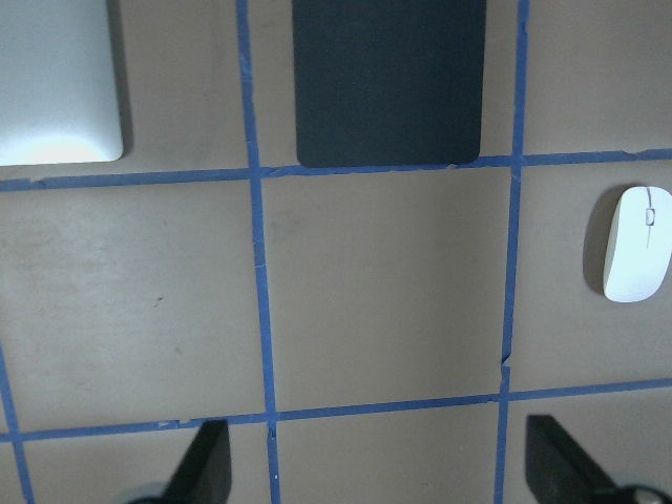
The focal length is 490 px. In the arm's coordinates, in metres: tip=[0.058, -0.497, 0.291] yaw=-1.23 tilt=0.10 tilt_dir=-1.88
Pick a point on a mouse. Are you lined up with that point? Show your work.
Mouse: at (641, 235)
Spot straight below the gripper: (326, 260)
Error right in the image ~ 0.289 m
Error up in the image ~ 0.015 m
Image right, in the arm's axes = (cos(yaw), sin(yaw)) = (cos(-1.23), sin(-1.23)) = (0.334, -0.942)
Image up, in the arm's axes = (-sin(yaw), cos(yaw)) = (0.942, 0.334)
Move = error right * image right + error up * image up = 0.289 * (0.334, -0.942) + 0.015 * (0.942, 0.334) = (0.111, -0.267) m
New position = tip + move = (0.058, -0.497) + (0.111, -0.267) = (0.169, -0.764) m
Length of the move = sqrt(0.111**2 + (-0.267)**2) = 0.289 m
Lined up (within 0.02 m)? 0.289 >= 0.02, so no
